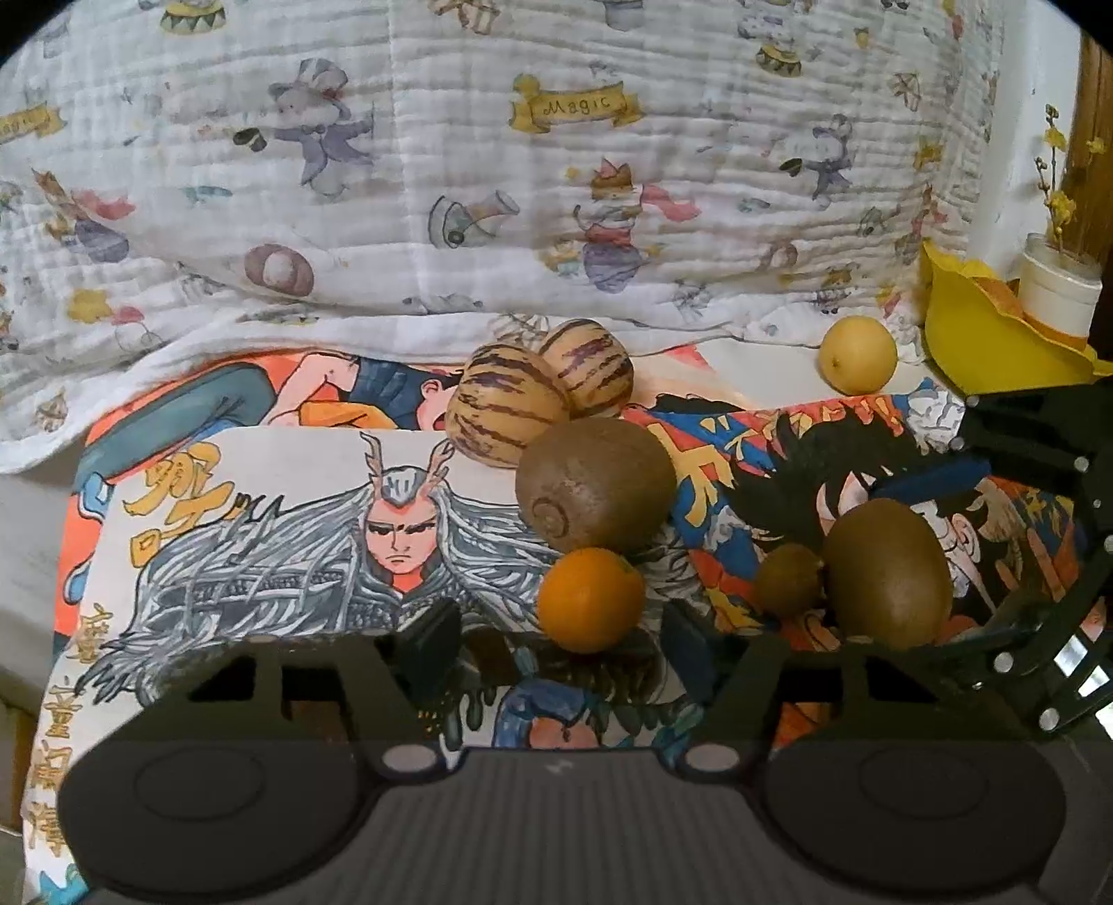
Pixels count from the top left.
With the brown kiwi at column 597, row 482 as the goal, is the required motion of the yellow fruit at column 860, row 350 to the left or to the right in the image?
Left.

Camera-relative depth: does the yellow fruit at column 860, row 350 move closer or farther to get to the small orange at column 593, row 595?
Closer.

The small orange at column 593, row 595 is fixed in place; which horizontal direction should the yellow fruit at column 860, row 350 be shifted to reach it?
Left.

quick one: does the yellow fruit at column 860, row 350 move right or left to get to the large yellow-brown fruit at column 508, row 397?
Left.

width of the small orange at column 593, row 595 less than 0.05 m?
Yes.

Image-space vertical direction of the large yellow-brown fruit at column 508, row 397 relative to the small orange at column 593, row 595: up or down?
Up.

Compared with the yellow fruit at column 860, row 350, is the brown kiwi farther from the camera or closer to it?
Closer.

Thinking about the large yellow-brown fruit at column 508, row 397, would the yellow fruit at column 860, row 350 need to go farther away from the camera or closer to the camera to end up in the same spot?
Closer.

